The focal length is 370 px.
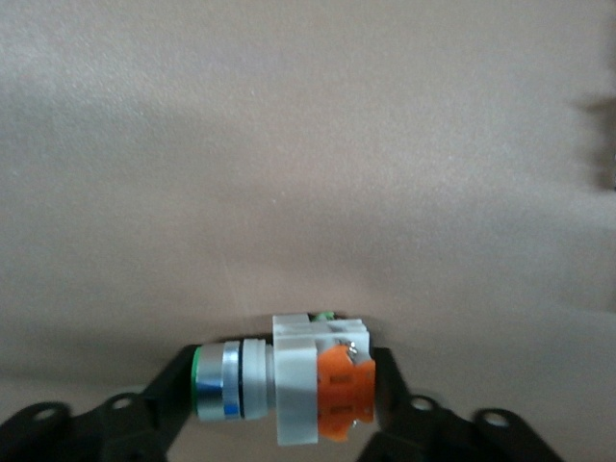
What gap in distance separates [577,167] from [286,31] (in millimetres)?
125

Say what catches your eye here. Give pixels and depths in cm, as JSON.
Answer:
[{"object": "grey-white button", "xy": [290, 390], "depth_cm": 12.1}]

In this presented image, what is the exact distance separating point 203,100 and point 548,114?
12.9 cm

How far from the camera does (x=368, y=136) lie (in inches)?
5.37

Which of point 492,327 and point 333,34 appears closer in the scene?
point 333,34

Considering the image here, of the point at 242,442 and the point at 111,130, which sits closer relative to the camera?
the point at 111,130

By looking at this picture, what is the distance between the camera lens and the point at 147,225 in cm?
13.3

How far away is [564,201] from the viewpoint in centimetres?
15.1

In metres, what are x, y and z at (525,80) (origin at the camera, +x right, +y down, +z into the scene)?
(0.080, -0.058, 0.139)

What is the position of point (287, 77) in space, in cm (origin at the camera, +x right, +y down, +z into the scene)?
(-0.8, -5.5, 12.9)

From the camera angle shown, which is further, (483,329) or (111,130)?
(483,329)

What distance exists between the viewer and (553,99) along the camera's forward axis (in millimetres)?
142

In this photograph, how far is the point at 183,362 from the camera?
5.39 inches

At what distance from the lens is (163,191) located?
5.18 inches

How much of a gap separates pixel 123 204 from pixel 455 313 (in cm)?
13.6

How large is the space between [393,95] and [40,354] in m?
0.162

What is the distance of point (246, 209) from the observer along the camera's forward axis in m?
0.136

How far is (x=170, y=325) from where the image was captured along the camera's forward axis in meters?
0.142
